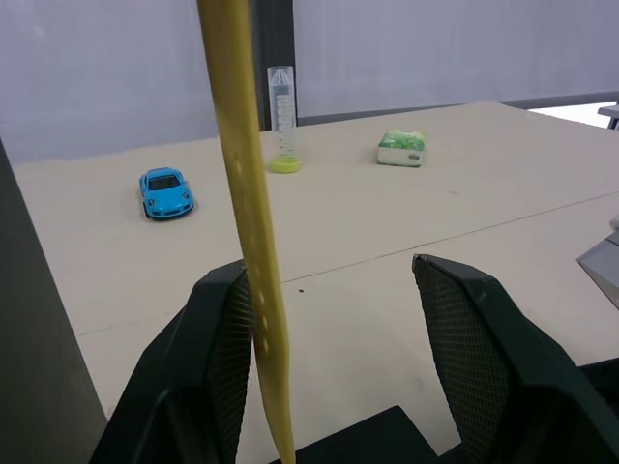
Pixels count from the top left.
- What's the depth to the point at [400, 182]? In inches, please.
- Its depth is about 17.5 in.
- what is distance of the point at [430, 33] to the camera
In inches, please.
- That's 31.5 in.
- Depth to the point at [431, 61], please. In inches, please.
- Around 32.4 in.
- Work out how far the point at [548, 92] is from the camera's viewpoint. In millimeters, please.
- The camera is 918 mm from the point at [548, 92].
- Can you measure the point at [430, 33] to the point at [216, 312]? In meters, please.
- Around 0.895 m.
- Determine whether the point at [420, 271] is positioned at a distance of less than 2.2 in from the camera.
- no
